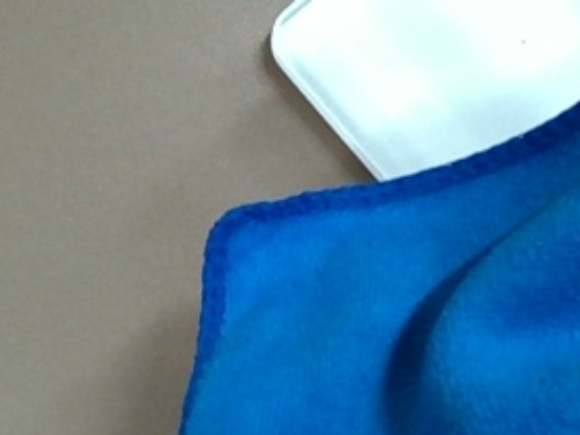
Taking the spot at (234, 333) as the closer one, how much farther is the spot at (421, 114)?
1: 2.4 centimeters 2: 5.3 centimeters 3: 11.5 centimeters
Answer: 3
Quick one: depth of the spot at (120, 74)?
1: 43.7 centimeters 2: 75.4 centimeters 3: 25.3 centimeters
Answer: 3
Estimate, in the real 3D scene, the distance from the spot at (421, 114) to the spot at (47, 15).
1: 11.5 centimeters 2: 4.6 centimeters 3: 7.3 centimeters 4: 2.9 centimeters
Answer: 1
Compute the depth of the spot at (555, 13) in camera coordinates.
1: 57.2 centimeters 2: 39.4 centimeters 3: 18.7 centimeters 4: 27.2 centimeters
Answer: 4
